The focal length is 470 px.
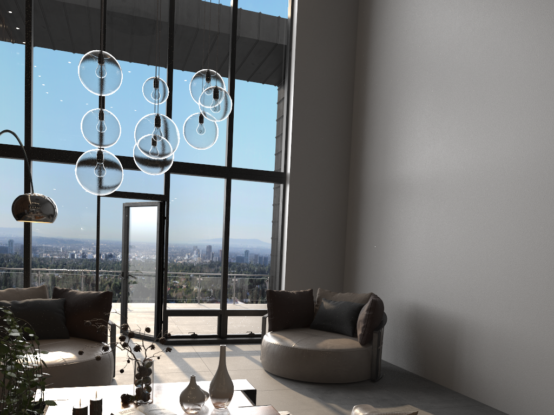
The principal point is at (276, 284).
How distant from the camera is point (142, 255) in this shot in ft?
22.5

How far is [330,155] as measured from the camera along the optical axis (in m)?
7.03

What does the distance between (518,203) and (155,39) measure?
5074 millimetres

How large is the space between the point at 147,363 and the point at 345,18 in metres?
6.20

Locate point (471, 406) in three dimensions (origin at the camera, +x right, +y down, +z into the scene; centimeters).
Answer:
(179, 113, 436)

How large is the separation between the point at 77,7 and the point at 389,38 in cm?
403

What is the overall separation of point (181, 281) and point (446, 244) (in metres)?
3.61

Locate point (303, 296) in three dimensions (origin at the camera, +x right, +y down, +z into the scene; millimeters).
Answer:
(330, 150, 5958)

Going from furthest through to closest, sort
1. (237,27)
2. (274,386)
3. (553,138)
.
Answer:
(237,27)
(274,386)
(553,138)

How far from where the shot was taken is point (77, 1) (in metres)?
6.04

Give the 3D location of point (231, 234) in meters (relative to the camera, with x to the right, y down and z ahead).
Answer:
(-0.67, -0.73, 6.92)

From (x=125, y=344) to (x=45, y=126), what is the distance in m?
4.34

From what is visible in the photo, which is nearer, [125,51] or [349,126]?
[125,51]

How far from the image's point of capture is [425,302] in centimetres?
534

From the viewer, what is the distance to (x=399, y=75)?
19.4 ft

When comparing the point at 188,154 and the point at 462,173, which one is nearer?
the point at 462,173

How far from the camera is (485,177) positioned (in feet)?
14.8

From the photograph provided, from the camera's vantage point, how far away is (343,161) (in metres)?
7.10

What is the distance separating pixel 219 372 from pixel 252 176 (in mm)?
4454

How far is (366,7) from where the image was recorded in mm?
6756

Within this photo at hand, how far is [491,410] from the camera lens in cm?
428

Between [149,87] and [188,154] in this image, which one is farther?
[188,154]

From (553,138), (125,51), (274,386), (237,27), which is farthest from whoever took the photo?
(237,27)
